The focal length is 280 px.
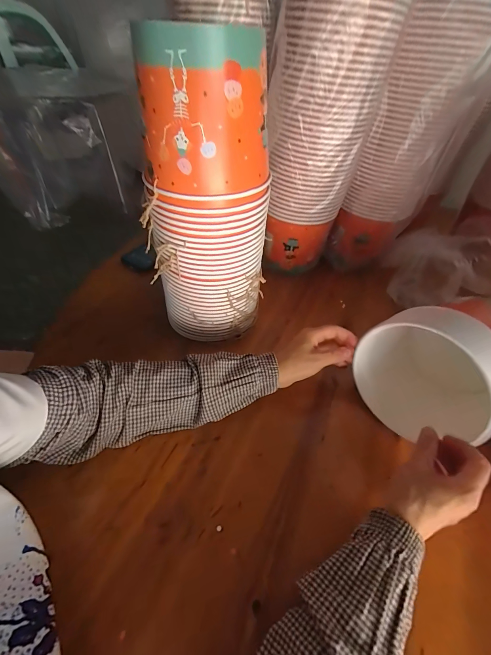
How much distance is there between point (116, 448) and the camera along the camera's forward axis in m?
0.353

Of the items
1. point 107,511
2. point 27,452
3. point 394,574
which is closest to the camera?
point 394,574

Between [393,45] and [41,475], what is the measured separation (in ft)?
2.292

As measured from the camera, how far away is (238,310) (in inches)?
17.84

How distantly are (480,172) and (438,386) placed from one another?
1.915 ft

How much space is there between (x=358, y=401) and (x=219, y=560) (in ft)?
0.927

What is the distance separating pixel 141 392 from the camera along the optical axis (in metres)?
0.341

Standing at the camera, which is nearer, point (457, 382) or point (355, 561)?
point (355, 561)

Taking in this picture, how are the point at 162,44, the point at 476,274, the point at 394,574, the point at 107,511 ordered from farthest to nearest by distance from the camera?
the point at 476,274
the point at 107,511
the point at 394,574
the point at 162,44

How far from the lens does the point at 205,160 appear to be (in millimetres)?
288

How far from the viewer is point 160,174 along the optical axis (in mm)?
309

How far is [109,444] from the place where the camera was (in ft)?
1.145

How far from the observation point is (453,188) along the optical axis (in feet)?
2.316

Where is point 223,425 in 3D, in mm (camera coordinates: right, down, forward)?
(-31, 136, 391)

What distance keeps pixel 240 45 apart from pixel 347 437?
0.483 m

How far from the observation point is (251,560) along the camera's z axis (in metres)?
0.296

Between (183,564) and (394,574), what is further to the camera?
(183,564)

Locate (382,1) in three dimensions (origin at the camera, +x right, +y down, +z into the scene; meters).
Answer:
(0.163, -0.387, 0.336)

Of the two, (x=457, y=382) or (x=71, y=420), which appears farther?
(x=457, y=382)

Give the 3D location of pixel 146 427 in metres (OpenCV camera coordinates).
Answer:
(-0.124, 0.125, 0.355)

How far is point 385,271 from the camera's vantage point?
628 mm

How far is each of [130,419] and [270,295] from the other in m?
0.340

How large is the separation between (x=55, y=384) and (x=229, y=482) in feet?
0.742
